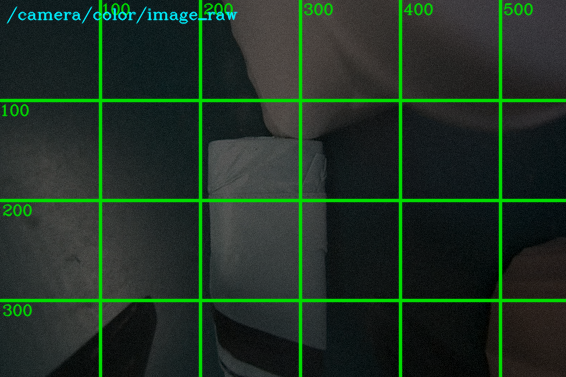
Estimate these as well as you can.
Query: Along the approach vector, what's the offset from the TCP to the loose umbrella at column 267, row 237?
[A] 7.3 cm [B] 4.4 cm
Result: [B]
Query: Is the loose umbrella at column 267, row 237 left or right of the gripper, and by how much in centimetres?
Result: 0.4 cm to the right
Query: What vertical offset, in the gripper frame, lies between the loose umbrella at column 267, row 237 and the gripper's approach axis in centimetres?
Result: 0.2 cm up
